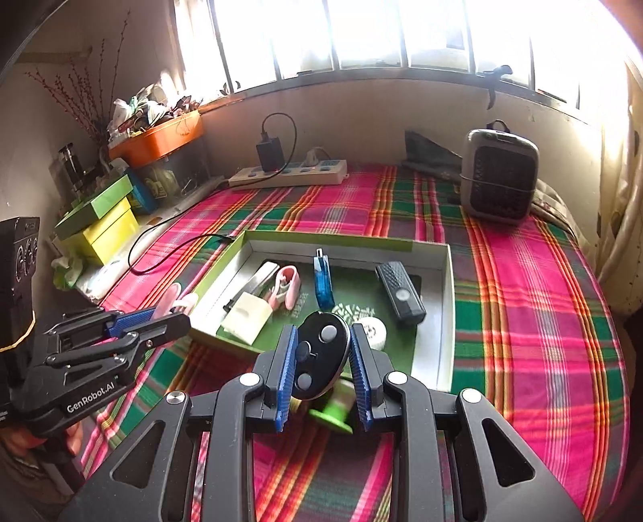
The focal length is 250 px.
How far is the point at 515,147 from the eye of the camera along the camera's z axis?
213mm

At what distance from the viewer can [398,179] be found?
1.412ft

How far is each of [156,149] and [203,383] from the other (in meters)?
0.515

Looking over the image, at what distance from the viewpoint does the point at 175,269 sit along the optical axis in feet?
1.082

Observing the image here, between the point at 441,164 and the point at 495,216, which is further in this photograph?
the point at 441,164

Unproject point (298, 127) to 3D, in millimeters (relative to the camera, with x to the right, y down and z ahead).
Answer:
(-48, -322, 491)

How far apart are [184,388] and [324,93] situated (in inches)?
21.73

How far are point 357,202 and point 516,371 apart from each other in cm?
32.3

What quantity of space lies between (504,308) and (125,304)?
49.2 cm

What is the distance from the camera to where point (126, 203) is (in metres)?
0.440

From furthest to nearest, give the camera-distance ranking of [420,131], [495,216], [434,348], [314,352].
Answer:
[420,131] → [495,216] → [434,348] → [314,352]

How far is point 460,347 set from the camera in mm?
181

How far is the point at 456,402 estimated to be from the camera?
0.063m

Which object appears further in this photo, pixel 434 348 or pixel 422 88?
pixel 422 88

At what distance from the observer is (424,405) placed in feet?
0.200

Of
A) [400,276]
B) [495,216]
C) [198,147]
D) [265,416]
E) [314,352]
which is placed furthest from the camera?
[198,147]

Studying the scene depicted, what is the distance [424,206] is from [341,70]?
32.8cm

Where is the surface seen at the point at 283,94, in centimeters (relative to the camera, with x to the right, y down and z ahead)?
(-8.2, -39.2, 44.7)

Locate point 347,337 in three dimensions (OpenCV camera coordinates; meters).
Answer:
(0.012, 0.031, 0.110)

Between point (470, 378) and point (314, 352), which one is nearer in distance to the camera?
point (314, 352)

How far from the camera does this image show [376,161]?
0.491 m

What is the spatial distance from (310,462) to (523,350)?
20.3cm

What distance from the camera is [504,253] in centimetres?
24.9
